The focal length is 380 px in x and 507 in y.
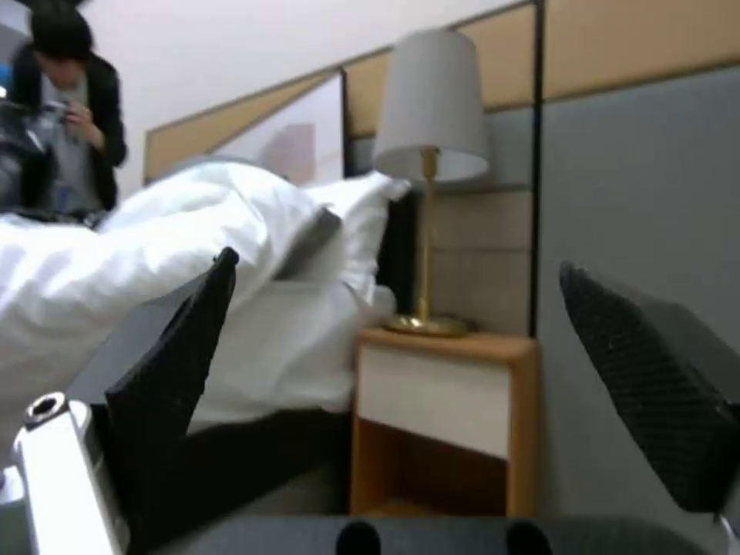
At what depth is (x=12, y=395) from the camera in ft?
1.320

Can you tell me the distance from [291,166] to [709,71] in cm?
117.9

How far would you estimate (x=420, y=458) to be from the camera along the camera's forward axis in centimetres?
112.8

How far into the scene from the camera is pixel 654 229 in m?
0.847

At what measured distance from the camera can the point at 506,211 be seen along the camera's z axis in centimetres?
102.9

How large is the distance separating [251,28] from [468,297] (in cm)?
132.0

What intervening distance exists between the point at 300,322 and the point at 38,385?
44.0cm

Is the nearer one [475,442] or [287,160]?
[475,442]

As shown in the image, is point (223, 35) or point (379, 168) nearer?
point (379, 168)

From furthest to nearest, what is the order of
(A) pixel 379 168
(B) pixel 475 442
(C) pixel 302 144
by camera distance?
(C) pixel 302 144 > (A) pixel 379 168 > (B) pixel 475 442

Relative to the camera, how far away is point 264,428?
76.1 centimetres

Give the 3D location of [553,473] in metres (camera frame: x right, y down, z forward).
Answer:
(0.463, 0.380, 0.953)

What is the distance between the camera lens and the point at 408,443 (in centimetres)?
114.8

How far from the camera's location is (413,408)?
829 millimetres

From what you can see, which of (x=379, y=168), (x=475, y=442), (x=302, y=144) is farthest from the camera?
(x=302, y=144)

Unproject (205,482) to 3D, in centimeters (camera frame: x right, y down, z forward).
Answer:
(-29.6, 27.4, 65.6)

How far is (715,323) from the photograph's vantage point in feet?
2.565

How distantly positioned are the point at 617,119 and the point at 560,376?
0.489 metres

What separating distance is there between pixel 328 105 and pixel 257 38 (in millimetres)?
587

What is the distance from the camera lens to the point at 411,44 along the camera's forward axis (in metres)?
0.918

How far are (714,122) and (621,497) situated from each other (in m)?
0.656

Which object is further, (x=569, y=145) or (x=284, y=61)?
(x=284, y=61)

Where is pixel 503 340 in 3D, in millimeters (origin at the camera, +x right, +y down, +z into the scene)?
(319, 118, 916)
